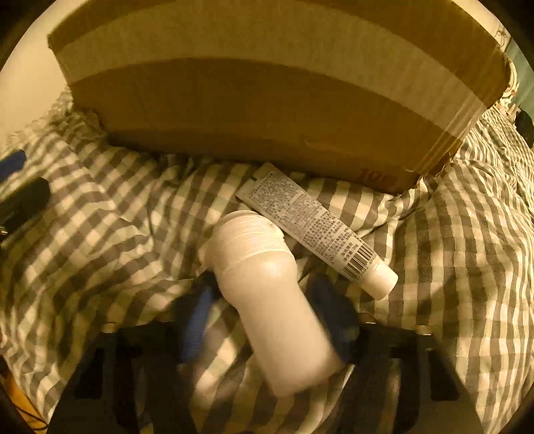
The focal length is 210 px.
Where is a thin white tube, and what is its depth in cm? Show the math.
Position in the image: (320, 227)
Endpoints: (308, 249), (334, 215)
Size in pixels = √((334 - 308)² + (249 - 215)²) = 43 px
True size ≈ 2.4 cm
Distance from the camera = focal length · true size / size in pixels = 210 · 2.4 / 43 = 11.7 cm
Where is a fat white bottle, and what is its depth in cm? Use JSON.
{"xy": [267, 294], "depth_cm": 7.9}
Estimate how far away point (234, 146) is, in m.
0.126
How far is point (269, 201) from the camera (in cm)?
12.6
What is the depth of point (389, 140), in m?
0.091
